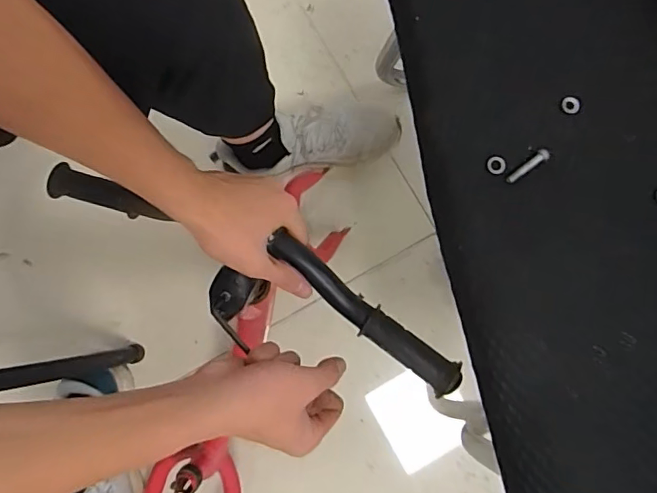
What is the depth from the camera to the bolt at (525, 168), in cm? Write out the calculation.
Edge pixels: (506, 182), (549, 151)
True span parallel to the image plane ≈ 3.6 cm
Apparent span = √((549 - 506)² + (182 - 151)²) = 53 px
Focal length ≈ 510 px
Depth = focal length × true span / apparent span = 510 × 3.6 / 53 = 34.6 cm
